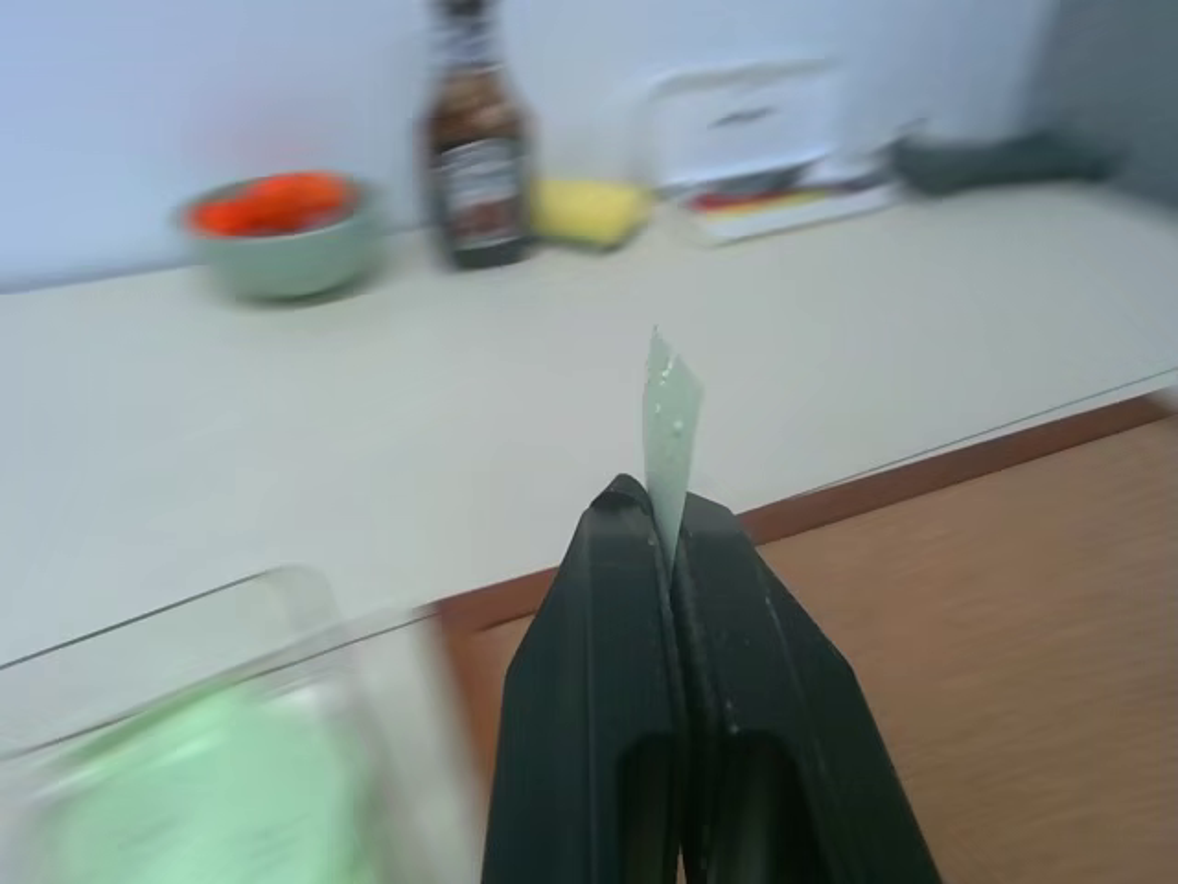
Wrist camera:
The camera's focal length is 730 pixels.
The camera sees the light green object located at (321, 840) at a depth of nineteen centimetres.
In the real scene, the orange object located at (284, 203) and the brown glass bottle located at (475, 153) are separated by fourteen centimetres, point to point.
